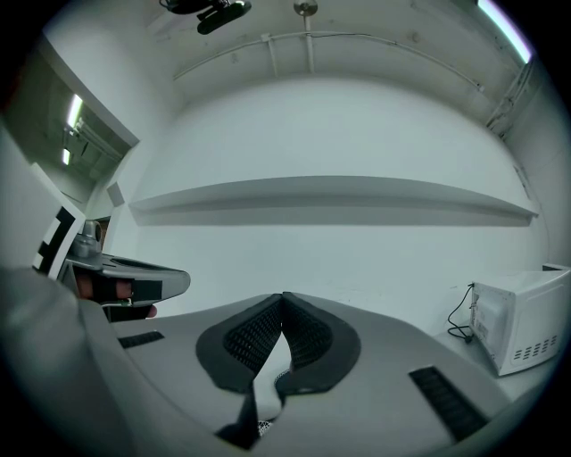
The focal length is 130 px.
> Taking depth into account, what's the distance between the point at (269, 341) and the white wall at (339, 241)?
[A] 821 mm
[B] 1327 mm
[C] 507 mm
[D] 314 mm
C
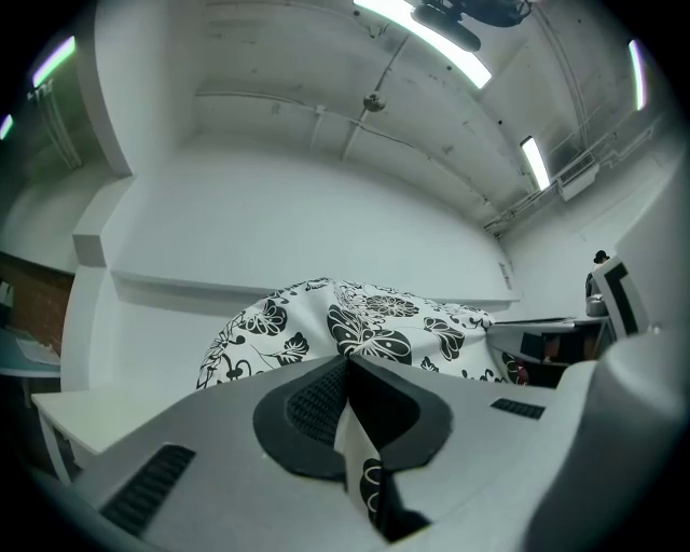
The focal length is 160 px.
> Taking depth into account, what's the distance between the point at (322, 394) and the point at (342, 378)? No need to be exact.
20 mm
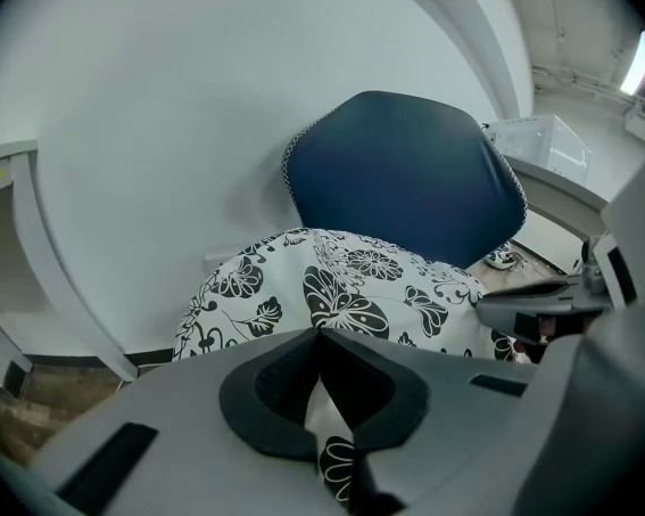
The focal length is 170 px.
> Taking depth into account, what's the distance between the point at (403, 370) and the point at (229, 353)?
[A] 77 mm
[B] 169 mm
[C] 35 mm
A
